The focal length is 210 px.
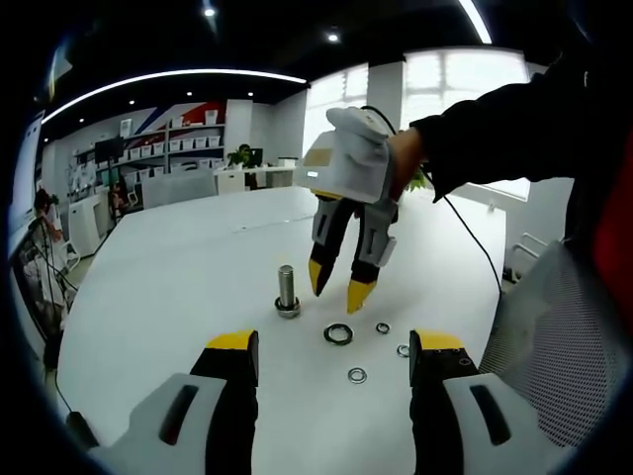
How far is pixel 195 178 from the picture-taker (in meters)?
0.968

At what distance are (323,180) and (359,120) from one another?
0.050 meters

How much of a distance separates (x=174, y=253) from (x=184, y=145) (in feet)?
16.724

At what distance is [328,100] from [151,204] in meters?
3.757

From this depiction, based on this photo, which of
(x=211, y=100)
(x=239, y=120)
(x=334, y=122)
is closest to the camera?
(x=334, y=122)

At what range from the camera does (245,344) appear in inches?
3.40

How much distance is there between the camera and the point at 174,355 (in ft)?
0.528

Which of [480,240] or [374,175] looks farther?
[480,240]

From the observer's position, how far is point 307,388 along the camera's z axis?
161mm

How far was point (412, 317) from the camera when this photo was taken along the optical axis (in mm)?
262

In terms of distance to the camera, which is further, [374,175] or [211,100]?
[211,100]

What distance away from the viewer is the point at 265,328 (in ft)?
0.758

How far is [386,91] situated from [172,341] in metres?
3.354

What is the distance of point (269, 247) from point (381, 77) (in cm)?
327.7

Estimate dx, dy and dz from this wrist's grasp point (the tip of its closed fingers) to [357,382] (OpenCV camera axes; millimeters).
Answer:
(25, 81, 54)

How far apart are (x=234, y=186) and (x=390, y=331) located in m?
2.913

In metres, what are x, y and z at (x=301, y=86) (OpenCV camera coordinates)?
(-0.627, -3.592, 3.868)

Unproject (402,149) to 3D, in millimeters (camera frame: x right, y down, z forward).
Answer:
(77, -95, 194)

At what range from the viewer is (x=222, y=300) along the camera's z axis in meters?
0.267

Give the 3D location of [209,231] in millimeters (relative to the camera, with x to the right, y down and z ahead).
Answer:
(-330, -27, 513)

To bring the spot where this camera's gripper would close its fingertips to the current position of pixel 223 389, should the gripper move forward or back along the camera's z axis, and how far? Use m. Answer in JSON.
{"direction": "back", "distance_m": 0.062}

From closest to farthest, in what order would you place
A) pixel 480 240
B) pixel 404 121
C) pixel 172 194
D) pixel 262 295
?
pixel 262 295
pixel 480 240
pixel 172 194
pixel 404 121

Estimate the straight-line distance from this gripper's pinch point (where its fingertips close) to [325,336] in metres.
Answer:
0.123

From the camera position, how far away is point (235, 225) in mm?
570

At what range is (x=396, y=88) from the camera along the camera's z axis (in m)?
2.260

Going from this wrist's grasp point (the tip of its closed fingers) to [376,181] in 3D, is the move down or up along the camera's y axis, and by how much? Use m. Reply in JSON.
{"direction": "up", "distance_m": 0.105}

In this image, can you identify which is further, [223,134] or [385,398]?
[223,134]
